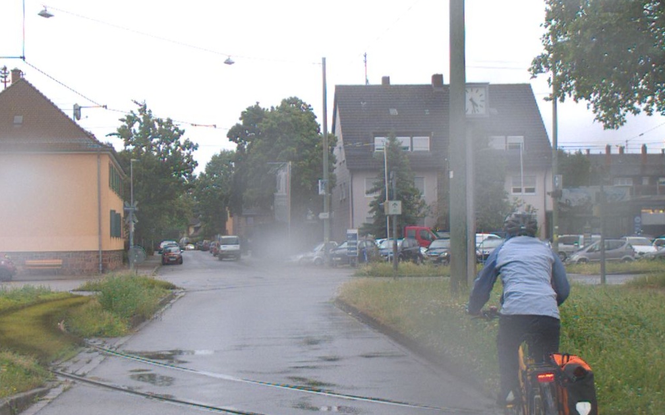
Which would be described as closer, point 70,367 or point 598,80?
point 70,367

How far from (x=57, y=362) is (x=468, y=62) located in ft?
31.1

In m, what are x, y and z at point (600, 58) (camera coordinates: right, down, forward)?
(7.37, -3.88, 29.78)

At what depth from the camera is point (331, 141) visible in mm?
78261

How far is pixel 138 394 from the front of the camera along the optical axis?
425 inches

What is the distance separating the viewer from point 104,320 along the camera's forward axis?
18777 mm

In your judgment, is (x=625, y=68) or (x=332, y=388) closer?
(x=332, y=388)

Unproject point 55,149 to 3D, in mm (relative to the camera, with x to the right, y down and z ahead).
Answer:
(-15552, -3140, 59261)

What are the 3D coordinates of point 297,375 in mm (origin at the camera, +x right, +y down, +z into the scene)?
(-408, 1873, 12418)

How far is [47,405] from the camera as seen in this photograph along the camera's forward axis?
32.8 ft

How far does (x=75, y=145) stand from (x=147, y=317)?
131 ft

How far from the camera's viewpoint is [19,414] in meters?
9.32

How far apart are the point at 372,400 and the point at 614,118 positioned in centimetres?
2248

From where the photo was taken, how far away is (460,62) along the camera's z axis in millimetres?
19530

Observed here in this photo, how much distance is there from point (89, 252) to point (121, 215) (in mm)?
14874

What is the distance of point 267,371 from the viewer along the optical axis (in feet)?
41.7

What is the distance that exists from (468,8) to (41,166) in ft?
143

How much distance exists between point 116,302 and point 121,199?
5473 cm

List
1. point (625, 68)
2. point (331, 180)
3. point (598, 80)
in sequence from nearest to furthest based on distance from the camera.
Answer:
point (598, 80)
point (625, 68)
point (331, 180)

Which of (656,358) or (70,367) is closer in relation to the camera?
(656,358)

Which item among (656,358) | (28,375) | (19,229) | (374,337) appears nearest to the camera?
(656,358)

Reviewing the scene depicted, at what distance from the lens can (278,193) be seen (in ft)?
247

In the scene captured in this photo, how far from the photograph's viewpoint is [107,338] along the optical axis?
17585 mm
